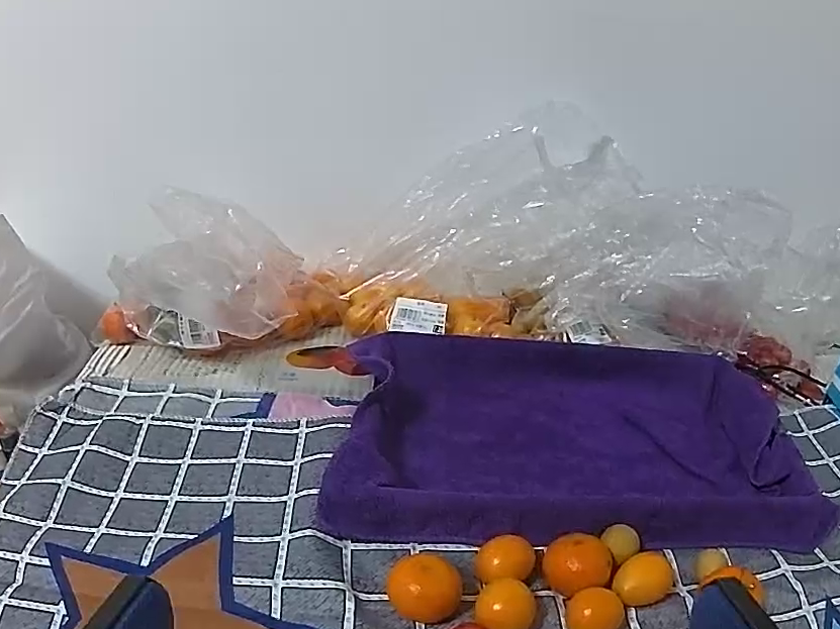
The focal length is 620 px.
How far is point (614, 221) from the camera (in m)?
0.556
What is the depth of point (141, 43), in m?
0.517
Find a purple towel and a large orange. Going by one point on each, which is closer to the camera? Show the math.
Purple towel: pixel (474, 438), depth: about 48.0 cm
Large orange: pixel (575, 561), depth: about 35.0 cm
Comparison: 35.0 < 48.0
Answer: large orange
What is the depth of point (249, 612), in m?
0.326
